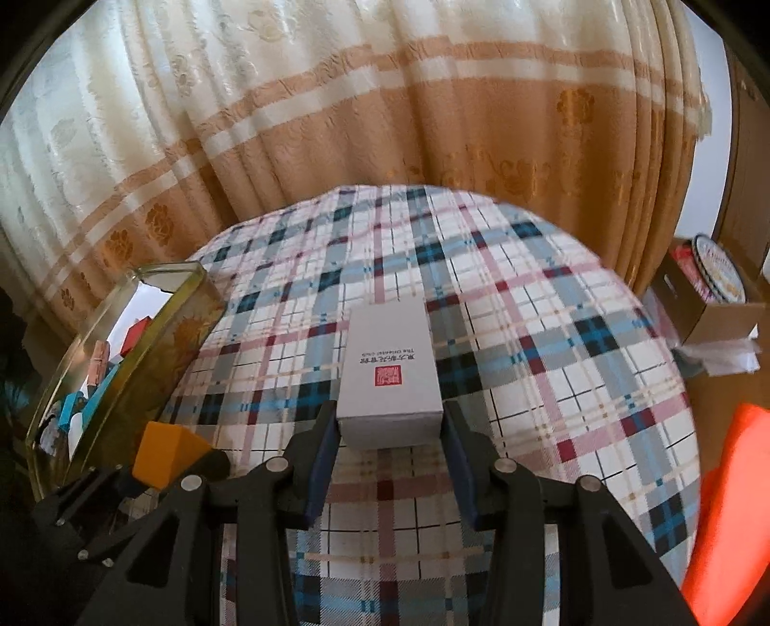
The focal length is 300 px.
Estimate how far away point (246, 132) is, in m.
0.314
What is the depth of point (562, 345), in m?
0.137
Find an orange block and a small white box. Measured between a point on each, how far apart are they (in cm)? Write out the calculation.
Orange block: at (169, 449), depth ≈ 11.2 cm
Small white box: at (389, 405), depth ≈ 10.7 cm
Difference in the image plane ≈ 11.7 cm
Depth difference = 11.2 - 10.7 = 0.5 cm
Distance = √(difference in the image plane² + depth difference²) = √(11.7² + 0.5²) = 11.7 cm
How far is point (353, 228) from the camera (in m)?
0.273
